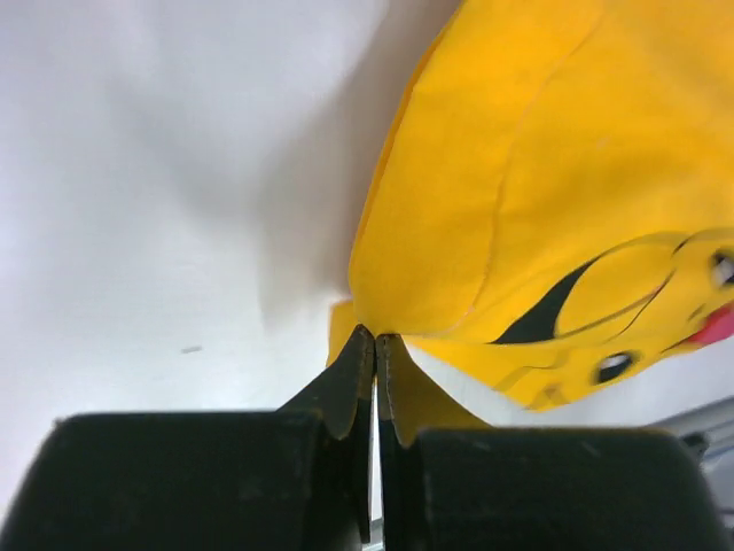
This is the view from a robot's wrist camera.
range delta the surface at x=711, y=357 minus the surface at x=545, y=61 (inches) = 7.3
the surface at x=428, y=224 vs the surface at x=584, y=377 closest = surface at x=428, y=224
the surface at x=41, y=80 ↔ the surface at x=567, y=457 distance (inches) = 6.9
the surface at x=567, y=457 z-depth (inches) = 1.3
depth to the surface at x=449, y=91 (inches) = 6.9
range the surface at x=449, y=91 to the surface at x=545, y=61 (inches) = 1.6
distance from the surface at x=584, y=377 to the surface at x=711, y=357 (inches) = 6.1
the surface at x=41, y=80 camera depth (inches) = 5.5
